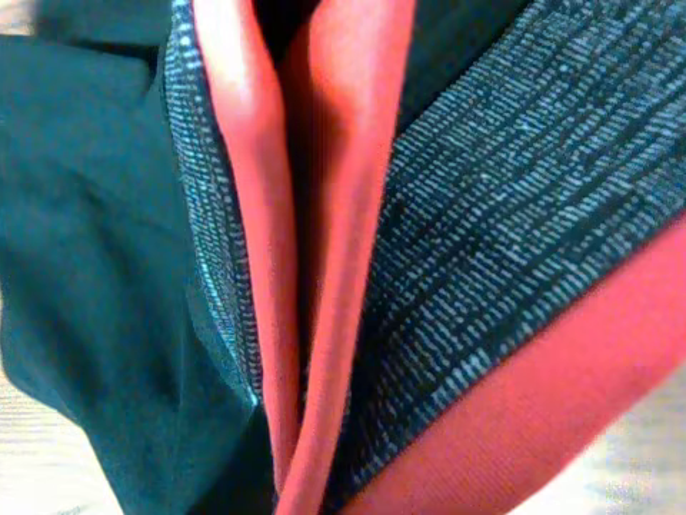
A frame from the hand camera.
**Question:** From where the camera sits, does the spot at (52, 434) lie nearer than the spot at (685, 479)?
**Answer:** nope

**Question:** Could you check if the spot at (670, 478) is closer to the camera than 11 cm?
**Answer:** nope

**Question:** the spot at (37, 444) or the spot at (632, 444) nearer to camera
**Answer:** the spot at (632, 444)

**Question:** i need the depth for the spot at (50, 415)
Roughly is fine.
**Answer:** 26 cm

